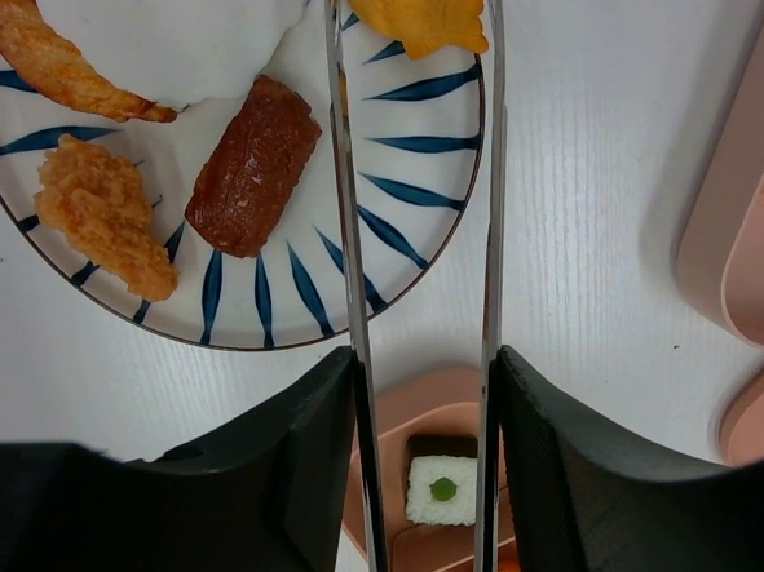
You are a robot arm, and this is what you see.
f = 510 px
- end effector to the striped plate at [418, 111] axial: 4.7 in
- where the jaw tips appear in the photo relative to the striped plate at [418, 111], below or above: below
